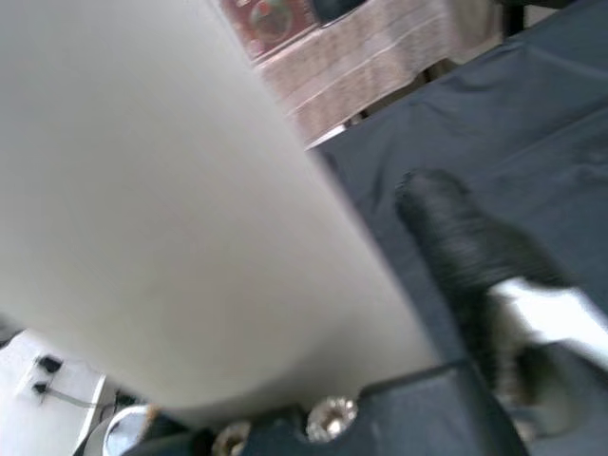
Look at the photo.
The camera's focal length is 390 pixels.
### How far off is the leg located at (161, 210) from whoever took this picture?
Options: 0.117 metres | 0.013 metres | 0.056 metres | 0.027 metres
0.056 metres

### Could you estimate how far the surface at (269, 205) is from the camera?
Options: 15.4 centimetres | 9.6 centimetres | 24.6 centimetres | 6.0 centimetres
6.0 centimetres

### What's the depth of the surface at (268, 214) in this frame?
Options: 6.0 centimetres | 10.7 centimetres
6.0 centimetres

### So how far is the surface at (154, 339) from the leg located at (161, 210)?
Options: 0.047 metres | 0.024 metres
0.024 metres

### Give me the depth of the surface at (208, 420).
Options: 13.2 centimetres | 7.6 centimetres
7.6 centimetres

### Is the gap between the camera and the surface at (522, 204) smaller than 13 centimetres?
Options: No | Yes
No

